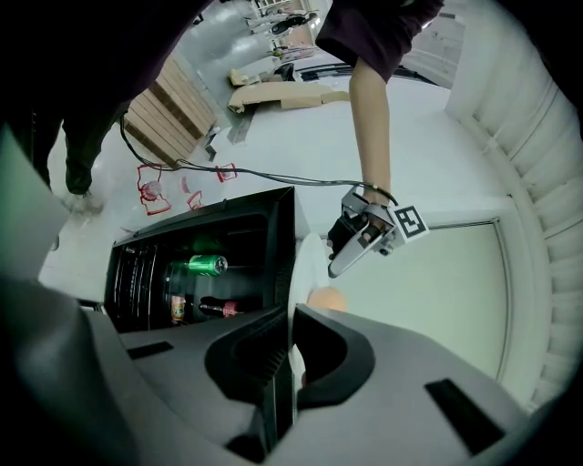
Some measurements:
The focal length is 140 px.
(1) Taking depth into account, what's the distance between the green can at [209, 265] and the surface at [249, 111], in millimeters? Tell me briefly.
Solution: Going straight from the green can at [209, 265] to the surface at [249, 111] covers 2172 mm.
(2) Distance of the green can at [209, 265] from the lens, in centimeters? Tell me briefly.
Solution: The distance from the camera to the green can at [209, 265] is 34.4 cm.
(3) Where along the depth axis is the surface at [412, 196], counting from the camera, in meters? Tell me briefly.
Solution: The surface at [412, 196] has a depth from the camera of 0.644 m.
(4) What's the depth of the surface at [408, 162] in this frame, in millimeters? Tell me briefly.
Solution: Measured from the camera, the surface at [408, 162] is 717 mm away.
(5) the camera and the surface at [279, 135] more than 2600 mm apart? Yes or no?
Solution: no
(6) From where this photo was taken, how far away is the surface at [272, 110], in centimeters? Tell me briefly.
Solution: In this image, the depth of the surface at [272, 110] is roughly 135.1 cm.
